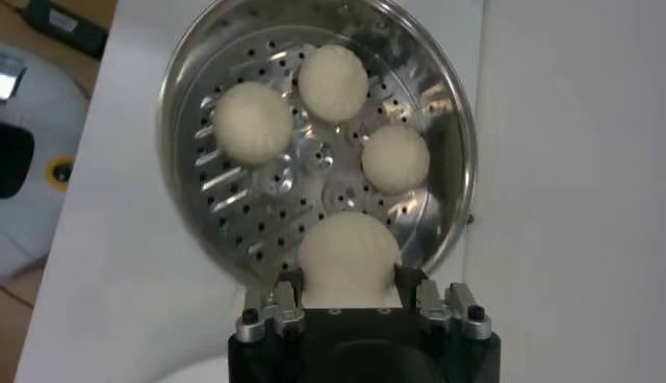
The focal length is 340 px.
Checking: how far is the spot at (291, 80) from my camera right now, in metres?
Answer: 0.360
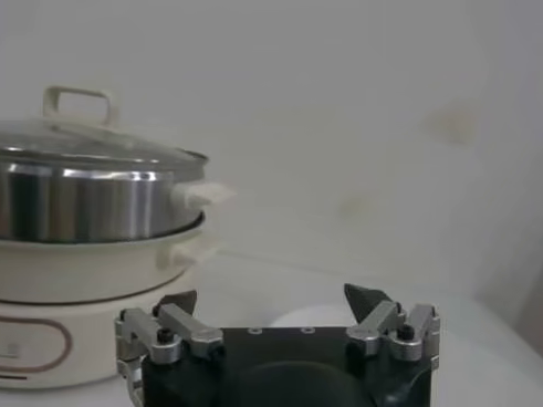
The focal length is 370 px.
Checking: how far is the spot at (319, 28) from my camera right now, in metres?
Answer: 0.698
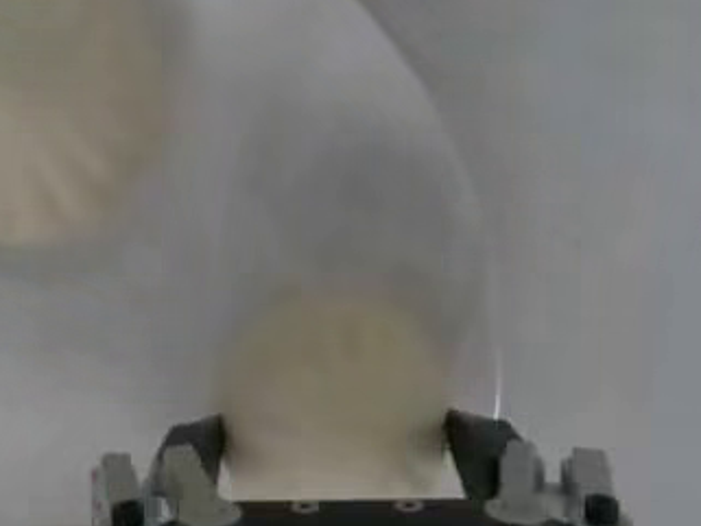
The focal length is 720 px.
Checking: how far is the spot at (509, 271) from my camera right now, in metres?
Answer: 0.280
